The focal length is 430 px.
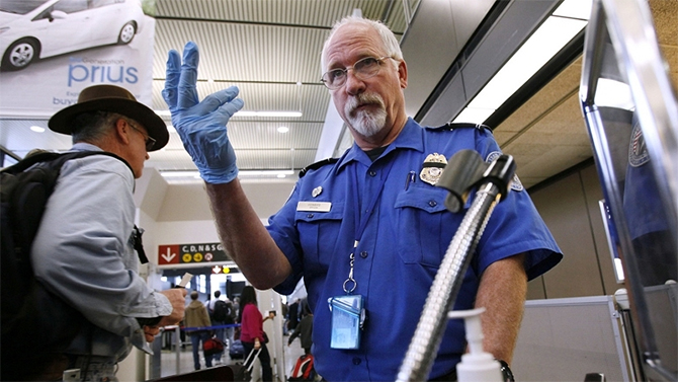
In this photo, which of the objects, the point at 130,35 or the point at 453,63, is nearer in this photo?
the point at 130,35

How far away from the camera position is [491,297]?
3.00ft

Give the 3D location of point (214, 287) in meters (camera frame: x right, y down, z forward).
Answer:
(-5.00, 3.85, 17.20)

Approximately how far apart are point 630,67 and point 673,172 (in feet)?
0.43

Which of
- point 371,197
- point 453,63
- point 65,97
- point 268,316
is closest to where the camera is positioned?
point 371,197

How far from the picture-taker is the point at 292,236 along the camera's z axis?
1.35m

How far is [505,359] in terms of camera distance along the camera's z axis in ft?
2.69

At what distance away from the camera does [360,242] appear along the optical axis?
1.17 metres

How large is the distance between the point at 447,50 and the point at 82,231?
318 centimetres

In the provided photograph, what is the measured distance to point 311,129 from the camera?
11.4 meters

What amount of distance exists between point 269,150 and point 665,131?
12562mm

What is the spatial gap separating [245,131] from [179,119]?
34.1ft

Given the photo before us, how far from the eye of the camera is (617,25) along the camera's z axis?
19.3 inches

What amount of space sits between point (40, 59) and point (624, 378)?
357cm

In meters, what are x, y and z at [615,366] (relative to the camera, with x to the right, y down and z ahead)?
(1.52, 0.96, 2.35)

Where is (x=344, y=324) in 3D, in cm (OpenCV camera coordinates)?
(1, 33, 106)

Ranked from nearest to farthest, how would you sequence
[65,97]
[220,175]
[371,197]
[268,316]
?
[220,175], [371,197], [65,97], [268,316]

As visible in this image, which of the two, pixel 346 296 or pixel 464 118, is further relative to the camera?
pixel 464 118

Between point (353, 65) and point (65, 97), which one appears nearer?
point (353, 65)

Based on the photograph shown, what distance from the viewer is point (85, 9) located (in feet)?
8.40

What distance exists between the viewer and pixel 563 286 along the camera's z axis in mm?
6855

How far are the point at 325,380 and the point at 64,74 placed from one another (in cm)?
228

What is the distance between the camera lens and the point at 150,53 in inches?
102
